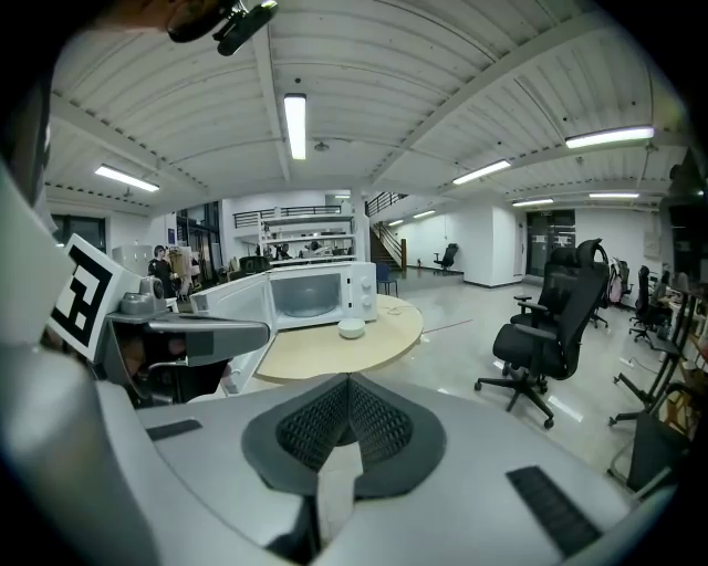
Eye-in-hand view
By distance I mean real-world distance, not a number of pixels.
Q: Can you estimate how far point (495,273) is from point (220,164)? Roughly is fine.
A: approximately 710 centimeters
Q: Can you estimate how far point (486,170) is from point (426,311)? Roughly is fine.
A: approximately 280 centimeters
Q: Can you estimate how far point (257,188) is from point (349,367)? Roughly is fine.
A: approximately 431 centimeters
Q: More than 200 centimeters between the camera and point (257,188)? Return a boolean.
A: true
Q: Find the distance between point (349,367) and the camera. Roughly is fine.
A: approximately 45 centimeters
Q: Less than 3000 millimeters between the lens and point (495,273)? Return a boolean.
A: false
